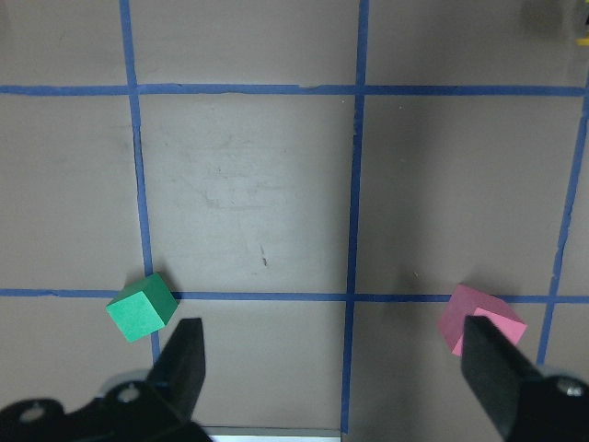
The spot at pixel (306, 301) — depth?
About 51.4 centimeters.
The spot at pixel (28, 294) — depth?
About 51.6 centimeters.
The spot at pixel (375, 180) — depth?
About 47.4 centimeters.
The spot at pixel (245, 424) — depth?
About 56.2 centimeters.
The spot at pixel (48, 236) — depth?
About 49.6 centimeters.
